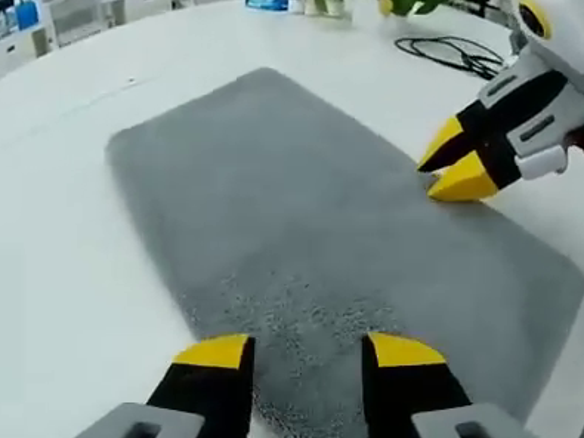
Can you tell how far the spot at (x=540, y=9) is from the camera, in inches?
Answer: ~3.7 inches
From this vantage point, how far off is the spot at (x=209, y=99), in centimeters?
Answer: ~33.1 centimeters
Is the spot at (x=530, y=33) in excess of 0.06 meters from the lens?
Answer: yes
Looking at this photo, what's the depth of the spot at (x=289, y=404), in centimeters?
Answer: ~12.9 centimeters
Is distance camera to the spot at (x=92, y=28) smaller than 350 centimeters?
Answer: yes
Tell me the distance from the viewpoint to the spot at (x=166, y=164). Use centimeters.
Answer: ~24.9 centimeters
